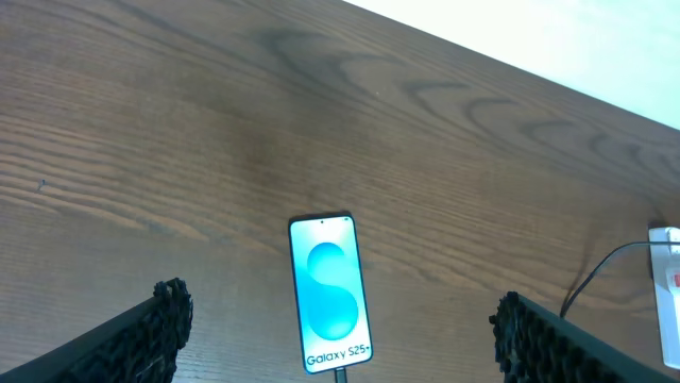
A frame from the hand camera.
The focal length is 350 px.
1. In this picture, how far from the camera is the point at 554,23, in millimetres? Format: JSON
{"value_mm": 461}
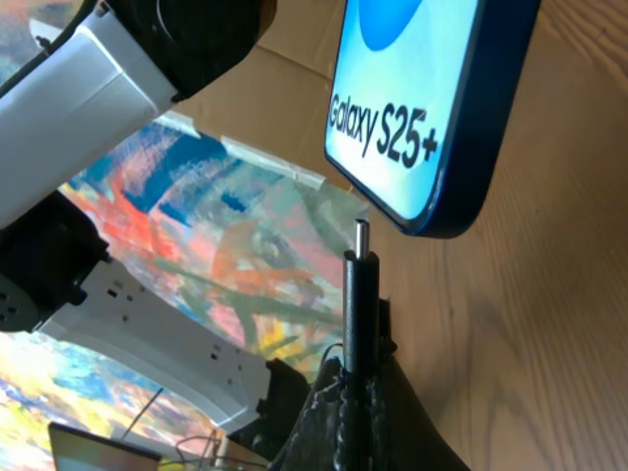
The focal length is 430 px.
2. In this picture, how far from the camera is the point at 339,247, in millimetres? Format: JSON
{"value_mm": 1055}
